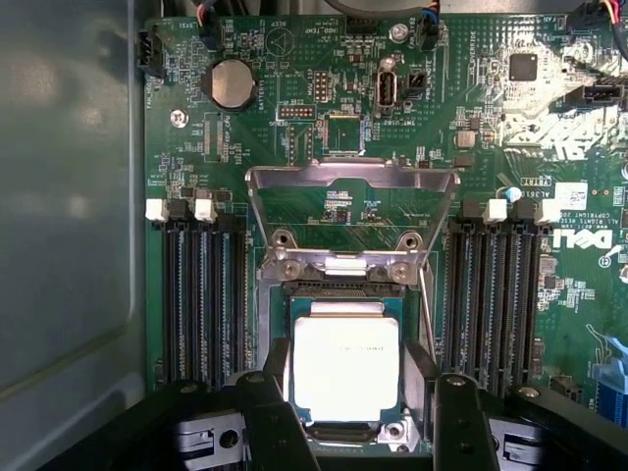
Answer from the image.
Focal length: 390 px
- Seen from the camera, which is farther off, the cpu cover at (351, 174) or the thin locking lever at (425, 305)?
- Probably the thin locking lever.
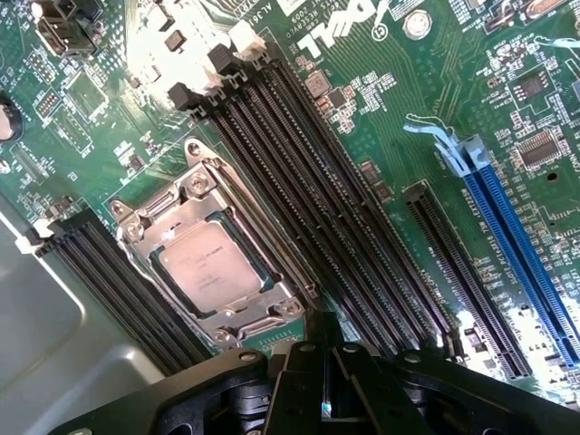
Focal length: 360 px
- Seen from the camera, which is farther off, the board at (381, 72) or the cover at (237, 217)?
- Probably the cover.
